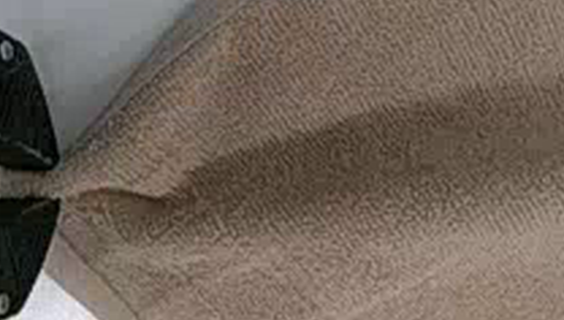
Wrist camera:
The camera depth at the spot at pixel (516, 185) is 200 millimetres.
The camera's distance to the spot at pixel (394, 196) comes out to 199 millimetres.
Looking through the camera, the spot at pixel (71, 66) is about 188 millimetres away.
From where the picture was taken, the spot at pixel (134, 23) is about 186 millimetres away.
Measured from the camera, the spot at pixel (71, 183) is 185 millimetres away.
